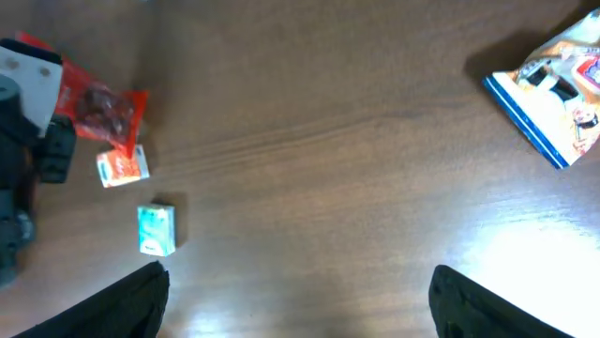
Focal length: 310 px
| extra depth of the spot at pixel x=47, y=251 over the small orange box at x=123, y=166 | 3.6 in |
| the spot at pixel x=586, y=177 distance from lens | 13.5 in |
| d(the small orange box at x=123, y=166, the spot at pixel x=79, y=119) | 4.5 in |
| the spot at pixel x=79, y=119 depth | 14.5 in |
| camera range to the spot at pixel x=125, y=79 | 19.0 in |
